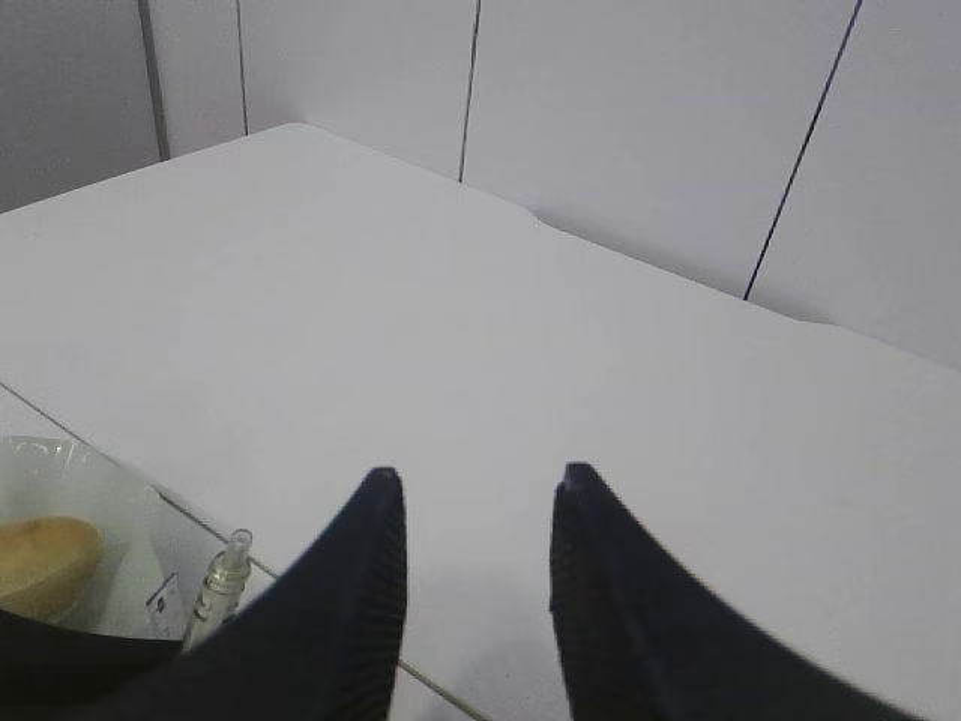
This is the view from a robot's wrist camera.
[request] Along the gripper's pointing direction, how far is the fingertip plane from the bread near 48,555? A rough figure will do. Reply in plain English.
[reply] Moving straight along its axis, the tool tip reaches the level of the bread near 48,555 after 0.22 m.
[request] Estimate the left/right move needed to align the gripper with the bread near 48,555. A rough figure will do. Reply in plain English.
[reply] The off-center distance of the bread near 48,555 from the gripper centerline is 0.23 m left.
